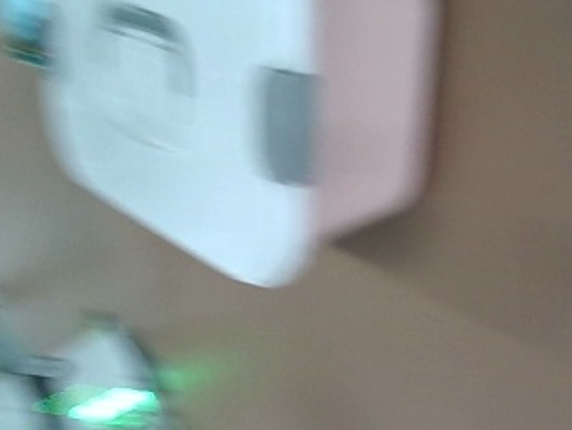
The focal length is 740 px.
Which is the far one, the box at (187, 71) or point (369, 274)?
point (369, 274)
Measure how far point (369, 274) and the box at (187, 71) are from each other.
23 cm
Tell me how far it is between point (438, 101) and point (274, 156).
15 cm
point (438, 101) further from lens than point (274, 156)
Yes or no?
yes
